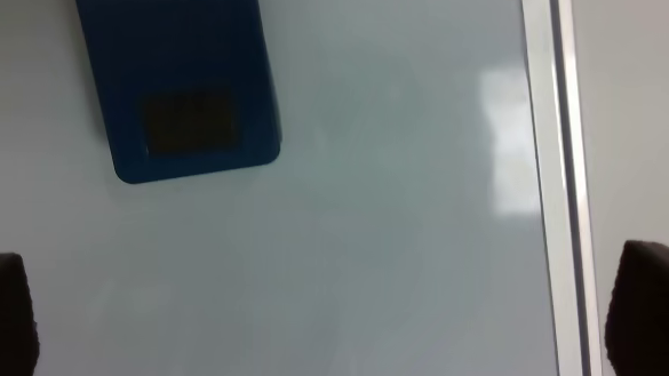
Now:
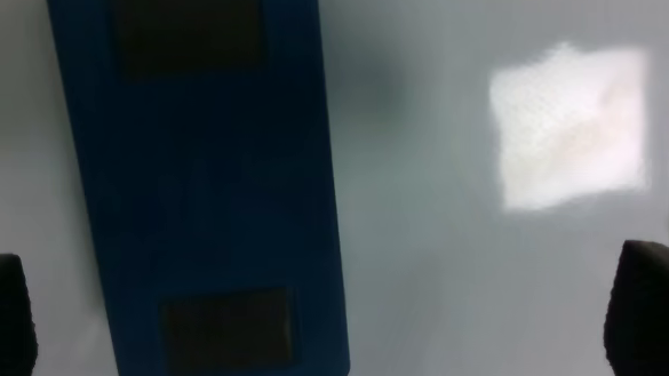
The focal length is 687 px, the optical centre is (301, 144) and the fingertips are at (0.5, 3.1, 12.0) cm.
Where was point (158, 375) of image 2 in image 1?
[142, 156]
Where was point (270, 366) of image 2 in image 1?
[224, 146]
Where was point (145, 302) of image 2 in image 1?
[130, 99]
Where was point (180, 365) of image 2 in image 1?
[157, 148]
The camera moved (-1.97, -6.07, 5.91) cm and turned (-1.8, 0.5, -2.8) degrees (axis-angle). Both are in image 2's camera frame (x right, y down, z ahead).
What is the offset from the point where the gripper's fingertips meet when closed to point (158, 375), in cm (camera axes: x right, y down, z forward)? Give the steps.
Match in image 1: (142, 156)
Lens distortion: small
Corrected for the turn = (142, 156) rotated by (1.8, -0.5, 2.8) degrees = (136, 126)
Parallax in y = 126 − 375 = -249 px
Pixels from centre = 126 − 144 = -18 px
Depth = (focal length × move down − pixels from centre × move ahead) / parallax = (687 × (-6.07) − (-18) × 5.91) / (-249) = (-4170.09 − (-106.38)) / (-249) = -4063.71 / (-249) = 16.3 cm
Right of the camera = (x − centre x) × depth / focal length = (158 − 301) × 16.3 / 687 = -3.4 cm
Down from the camera = (y − centre y) × depth / focal length = (375 − 144) × 16.3 / 687 = 5.5 cm
From the fingertips = (right, down, depth) − fingertips = (-3.4, 5.5, 16.3) − (0.5, 3.1, 12.0) = (-3.9, 2.4, 4.3) cm
Is that point where the fingertips would close? no
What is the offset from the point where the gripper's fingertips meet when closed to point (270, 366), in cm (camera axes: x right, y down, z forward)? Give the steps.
Match in image 1: (224, 146)
Lens distortion: small
Corrected for the turn = (224, 146) rotated by (1.8, -0.5, 2.8) degrees = (218, 120)
Parallax in y = 120 − 366 = -246 px
Pixels from centre = 120 − 144 = -24 px
Depth = (focal length × move down − pixels from centre × move ahead) / parallax = (687 × (-6.07) − (-24) × 5.91) / (-246) = (-4170.09 − (-141.84)) / (-246) = -4028.25 / (-246) = 16.4 cm
Right of the camera = (x − centre x) × depth / focal length = (270 − 301) × 16.4 / 687 = -0.7 cm
Down from the camera = (y − centre y) × depth / focal length = (366 − 144) × 16.4 / 687 = 5.3 cm
From the fingertips = (right, down, depth) − fingertips = (-0.7, 5.3, 16.4) − (0.5, 3.1, 12.0) = (-1.2, 2.2, 4.4) cm
Is that point where the fingertips would close? no
